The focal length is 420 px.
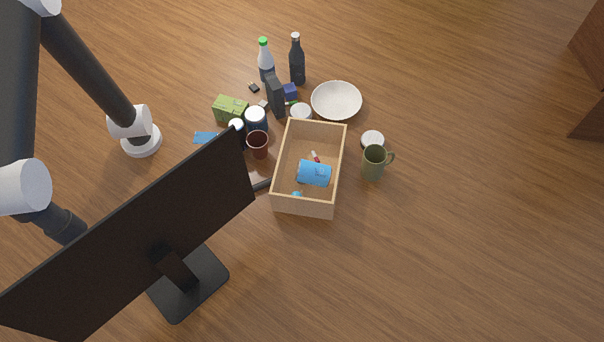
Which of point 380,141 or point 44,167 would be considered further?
point 380,141

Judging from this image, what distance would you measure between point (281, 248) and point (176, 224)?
0.397 metres

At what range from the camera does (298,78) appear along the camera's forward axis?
1605 millimetres

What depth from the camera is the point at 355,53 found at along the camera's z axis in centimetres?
172.7

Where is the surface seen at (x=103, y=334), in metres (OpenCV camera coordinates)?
(-0.567, 0.467, 1.194)

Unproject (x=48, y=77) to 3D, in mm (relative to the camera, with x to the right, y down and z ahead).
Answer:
(-1040, -384, 1713)

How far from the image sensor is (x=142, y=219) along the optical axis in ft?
2.947

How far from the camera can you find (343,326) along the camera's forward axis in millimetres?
1184

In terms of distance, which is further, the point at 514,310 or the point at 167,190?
the point at 514,310

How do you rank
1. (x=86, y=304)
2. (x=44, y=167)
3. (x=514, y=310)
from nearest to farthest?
(x=44, y=167) → (x=86, y=304) → (x=514, y=310)

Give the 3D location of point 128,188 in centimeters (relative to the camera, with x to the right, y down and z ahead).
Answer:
(-59.5, 6.0, 143.5)

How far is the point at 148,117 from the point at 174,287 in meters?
0.584

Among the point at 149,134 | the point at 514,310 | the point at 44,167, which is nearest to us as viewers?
the point at 44,167

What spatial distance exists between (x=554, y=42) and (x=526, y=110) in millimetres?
408

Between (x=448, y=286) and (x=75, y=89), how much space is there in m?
1.557

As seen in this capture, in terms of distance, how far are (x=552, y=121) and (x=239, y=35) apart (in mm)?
1276

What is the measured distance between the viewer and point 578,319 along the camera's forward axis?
1.174 m

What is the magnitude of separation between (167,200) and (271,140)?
0.651 m

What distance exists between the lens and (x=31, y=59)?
0.851 m

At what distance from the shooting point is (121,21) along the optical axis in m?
1.872

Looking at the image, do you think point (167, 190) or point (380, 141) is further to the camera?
point (380, 141)

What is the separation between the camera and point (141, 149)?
1.472 m

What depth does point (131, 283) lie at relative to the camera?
3.388 feet
